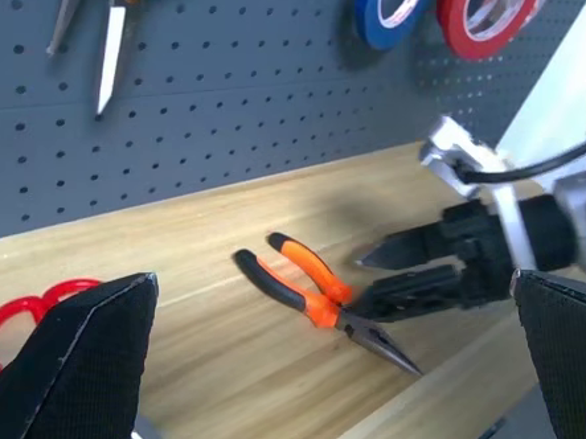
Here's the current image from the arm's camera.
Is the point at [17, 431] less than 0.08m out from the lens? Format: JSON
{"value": true}
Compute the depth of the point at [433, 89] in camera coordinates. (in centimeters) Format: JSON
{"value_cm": 59.0}
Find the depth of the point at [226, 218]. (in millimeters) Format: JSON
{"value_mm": 456}
